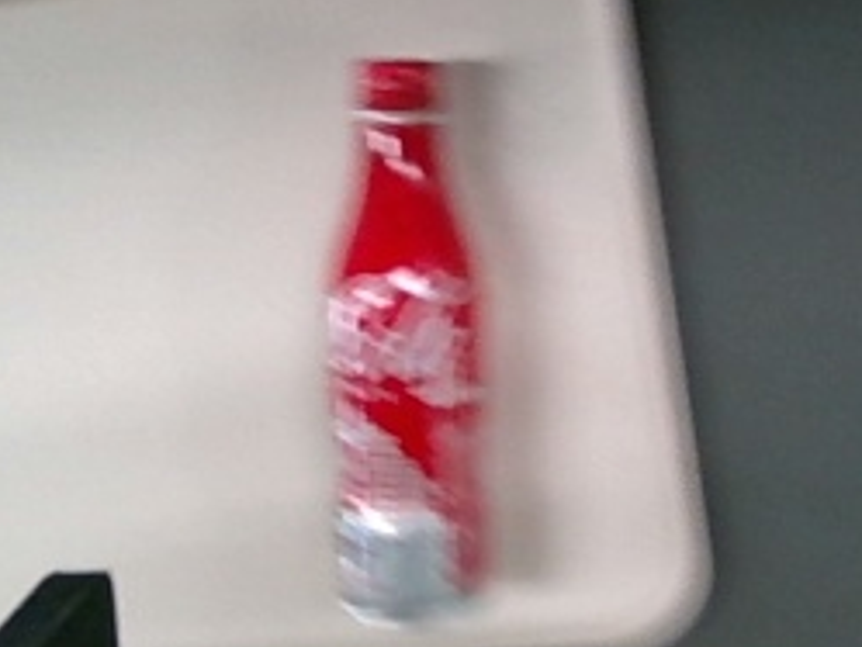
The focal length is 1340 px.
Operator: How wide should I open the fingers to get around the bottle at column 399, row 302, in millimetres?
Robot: 51 millimetres
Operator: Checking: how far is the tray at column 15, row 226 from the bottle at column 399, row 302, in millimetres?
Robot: 165 millimetres
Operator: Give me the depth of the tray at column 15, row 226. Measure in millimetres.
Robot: 512 millimetres
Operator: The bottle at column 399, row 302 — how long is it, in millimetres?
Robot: 201 millimetres
